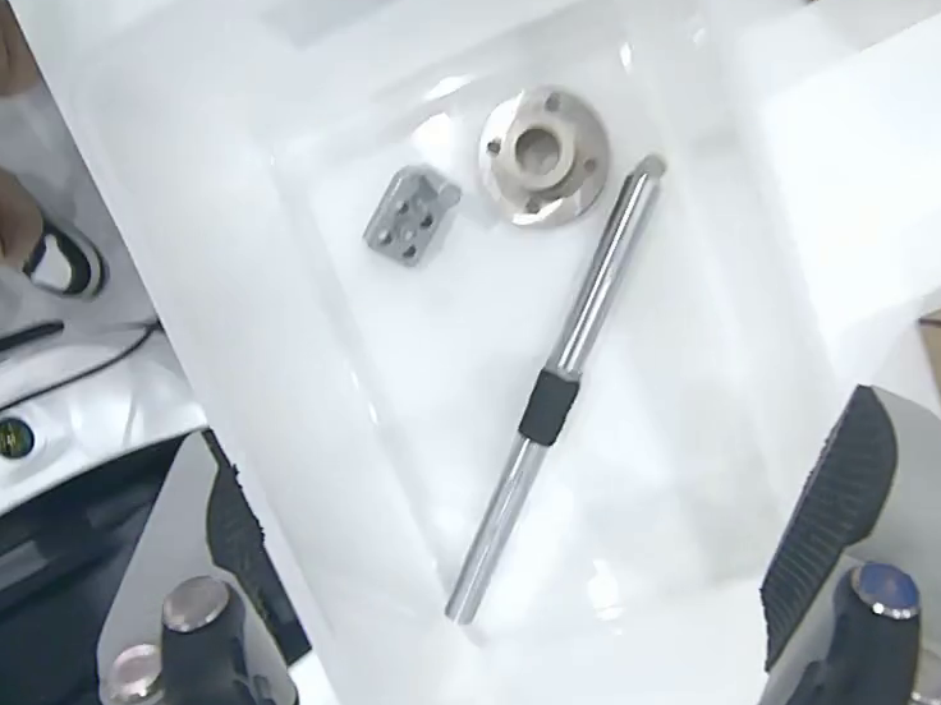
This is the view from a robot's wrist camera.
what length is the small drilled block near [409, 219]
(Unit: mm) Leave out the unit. 45
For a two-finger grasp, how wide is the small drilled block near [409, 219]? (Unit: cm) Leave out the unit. 2.9
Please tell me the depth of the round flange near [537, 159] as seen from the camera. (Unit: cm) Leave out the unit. 26.7
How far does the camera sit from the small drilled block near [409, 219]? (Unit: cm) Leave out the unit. 27.5
